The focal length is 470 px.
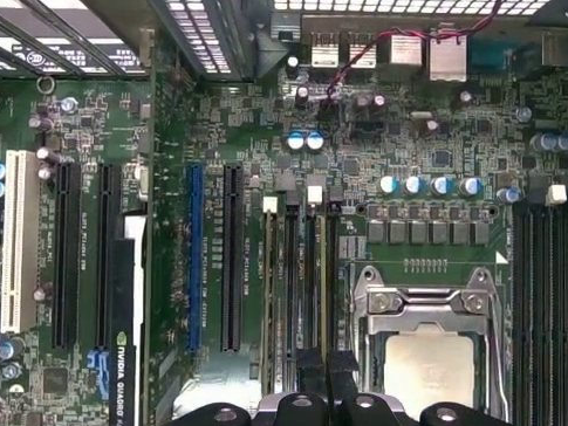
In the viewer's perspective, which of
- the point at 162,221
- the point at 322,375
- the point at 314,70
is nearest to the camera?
the point at 322,375

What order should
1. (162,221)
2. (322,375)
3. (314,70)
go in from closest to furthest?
(322,375)
(162,221)
(314,70)

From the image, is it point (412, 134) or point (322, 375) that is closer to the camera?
point (322, 375)

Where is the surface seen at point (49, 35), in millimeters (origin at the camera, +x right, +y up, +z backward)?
(-91, 69, -179)

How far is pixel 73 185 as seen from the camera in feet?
0.744

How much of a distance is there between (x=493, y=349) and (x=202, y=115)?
18.6 cm

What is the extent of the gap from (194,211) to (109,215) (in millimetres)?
42

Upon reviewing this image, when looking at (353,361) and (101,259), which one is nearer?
(353,361)

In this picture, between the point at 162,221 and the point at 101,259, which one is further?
the point at 101,259

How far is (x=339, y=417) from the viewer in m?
0.117

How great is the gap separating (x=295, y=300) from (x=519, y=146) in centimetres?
13.7

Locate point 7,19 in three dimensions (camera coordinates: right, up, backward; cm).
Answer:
(-9.8, 6.9, -16.2)

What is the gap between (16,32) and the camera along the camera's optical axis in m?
0.175

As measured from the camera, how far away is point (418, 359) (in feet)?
0.736

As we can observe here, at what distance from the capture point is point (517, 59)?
22.5cm

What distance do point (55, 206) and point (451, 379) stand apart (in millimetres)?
207

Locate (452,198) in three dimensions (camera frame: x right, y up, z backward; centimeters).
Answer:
(8.5, 0.7, -23.1)

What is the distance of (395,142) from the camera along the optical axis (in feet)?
0.759

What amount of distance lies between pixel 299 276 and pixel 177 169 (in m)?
0.081

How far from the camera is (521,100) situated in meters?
0.231

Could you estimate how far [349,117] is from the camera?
23.1 centimetres

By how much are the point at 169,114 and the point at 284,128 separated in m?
0.071

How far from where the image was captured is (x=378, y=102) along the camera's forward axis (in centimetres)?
21.9
